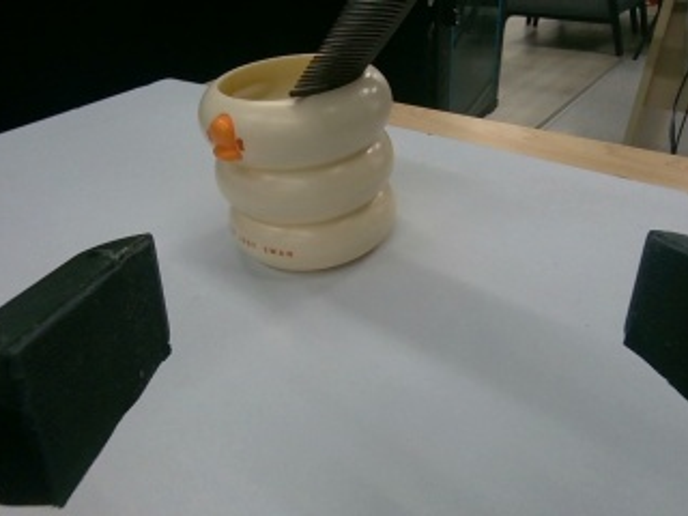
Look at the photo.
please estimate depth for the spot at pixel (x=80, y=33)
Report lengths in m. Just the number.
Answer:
1.113
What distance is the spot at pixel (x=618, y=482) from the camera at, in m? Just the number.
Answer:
0.161
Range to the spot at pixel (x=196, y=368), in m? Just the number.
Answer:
0.224
